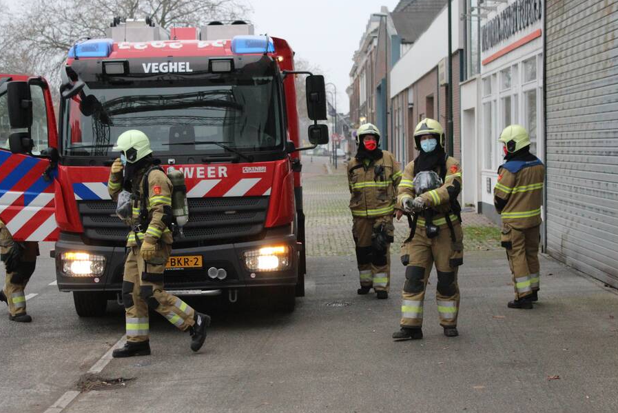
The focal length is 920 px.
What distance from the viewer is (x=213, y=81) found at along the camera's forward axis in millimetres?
8545

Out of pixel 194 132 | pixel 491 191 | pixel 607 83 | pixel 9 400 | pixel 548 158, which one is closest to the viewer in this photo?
pixel 9 400

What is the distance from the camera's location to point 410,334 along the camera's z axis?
7.81 metres

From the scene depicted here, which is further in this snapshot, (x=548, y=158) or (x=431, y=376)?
(x=548, y=158)

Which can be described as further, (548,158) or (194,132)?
(548,158)

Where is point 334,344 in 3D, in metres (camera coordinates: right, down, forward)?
(0.21, 1.16, 7.79)

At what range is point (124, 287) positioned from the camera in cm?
749

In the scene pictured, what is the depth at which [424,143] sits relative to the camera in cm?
780

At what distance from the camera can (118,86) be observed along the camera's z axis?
848cm

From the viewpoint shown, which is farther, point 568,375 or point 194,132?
point 194,132

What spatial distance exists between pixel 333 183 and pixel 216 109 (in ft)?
123

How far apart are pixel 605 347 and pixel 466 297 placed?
2805mm

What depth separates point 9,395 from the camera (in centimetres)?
640

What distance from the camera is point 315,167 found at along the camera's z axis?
254 ft

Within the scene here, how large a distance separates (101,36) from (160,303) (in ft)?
106

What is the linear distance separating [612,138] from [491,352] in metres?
4.01

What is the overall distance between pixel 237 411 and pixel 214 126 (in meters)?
3.33

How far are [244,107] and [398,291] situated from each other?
336 cm

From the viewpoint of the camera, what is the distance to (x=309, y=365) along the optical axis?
23.1 feet

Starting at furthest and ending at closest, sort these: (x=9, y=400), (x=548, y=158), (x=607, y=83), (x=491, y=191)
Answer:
(x=491, y=191) > (x=548, y=158) > (x=607, y=83) > (x=9, y=400)

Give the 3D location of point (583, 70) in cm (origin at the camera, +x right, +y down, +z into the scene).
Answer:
(333, -165, 1128)

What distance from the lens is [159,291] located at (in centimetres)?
743

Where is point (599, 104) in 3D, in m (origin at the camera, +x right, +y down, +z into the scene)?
(3.32, -1.17, 10.62)
